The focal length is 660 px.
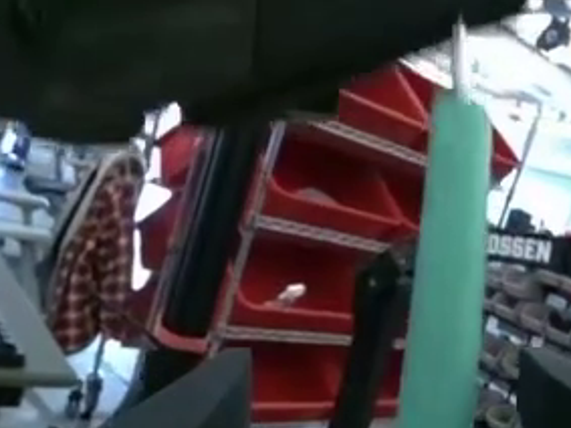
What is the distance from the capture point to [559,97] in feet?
14.980

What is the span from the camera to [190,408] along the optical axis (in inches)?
3.13

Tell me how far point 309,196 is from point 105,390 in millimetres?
1253

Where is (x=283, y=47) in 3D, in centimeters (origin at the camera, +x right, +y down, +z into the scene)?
(0.0, -2.7, 10.8)

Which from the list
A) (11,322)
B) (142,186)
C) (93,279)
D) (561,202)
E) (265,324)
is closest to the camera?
(11,322)

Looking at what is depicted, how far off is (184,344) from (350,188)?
7.019ft

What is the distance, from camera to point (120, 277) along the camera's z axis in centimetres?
263.9

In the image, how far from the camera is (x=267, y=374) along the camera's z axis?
93.05 inches

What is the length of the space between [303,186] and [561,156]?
272.8 centimetres

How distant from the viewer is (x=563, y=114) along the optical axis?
14.908 feet

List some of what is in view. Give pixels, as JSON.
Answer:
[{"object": "teal handle", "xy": [444, 340]}]

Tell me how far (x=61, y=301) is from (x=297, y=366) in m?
0.915

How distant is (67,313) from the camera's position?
8.156ft

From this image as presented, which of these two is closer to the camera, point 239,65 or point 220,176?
point 239,65

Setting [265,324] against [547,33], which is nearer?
[265,324]

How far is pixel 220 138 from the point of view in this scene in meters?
0.578

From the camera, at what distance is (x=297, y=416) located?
225.1 cm

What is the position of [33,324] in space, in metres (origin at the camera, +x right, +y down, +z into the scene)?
(-0.374, 0.165, 0.987)
